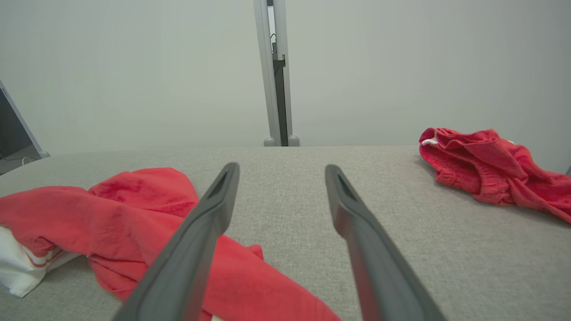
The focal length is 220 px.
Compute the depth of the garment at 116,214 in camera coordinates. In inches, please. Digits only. 6.9
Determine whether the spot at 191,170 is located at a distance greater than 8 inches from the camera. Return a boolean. True
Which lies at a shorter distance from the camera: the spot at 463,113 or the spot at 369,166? spot at 369,166
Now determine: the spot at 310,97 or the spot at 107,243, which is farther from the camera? spot at 310,97
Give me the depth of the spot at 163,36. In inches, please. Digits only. 24.6
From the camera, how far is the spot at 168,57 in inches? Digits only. 25.7
